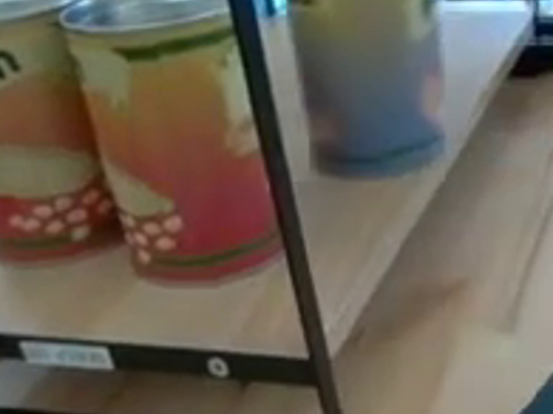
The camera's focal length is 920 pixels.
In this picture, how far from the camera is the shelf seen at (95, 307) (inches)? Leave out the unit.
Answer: 14.3
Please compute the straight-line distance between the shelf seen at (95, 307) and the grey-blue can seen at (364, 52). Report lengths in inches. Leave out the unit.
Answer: 6.0
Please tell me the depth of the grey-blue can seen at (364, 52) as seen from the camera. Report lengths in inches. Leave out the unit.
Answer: 15.9
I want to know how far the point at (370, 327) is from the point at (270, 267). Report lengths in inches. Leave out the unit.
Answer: 2.3
